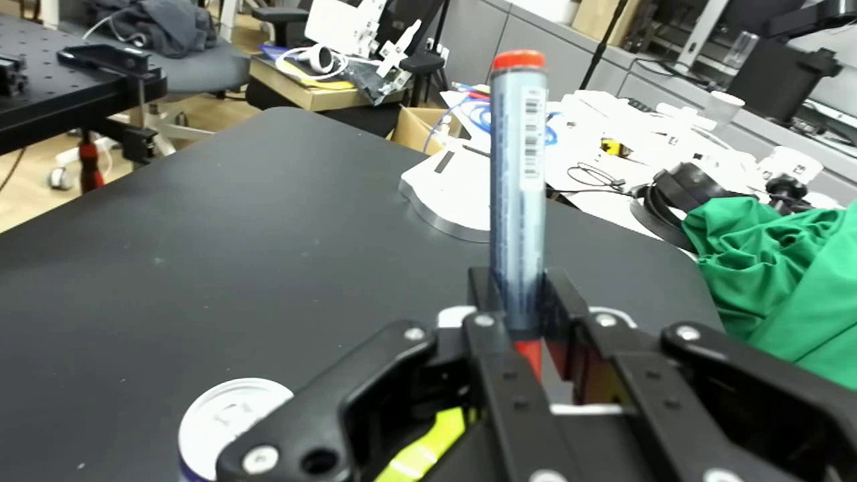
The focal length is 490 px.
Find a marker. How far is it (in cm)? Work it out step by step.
Location: (517, 193)
Edge pixels: (490, 213), (545, 213)
Span in the image = 545 - 490 = 55 px
Real span ≈ 1.8 cm
Depth = focal length × real span / span in the image = 490 × 1.8 / 55 = 16.0 cm
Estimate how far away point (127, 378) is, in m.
0.342
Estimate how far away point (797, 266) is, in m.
0.643
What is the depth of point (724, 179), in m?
0.997
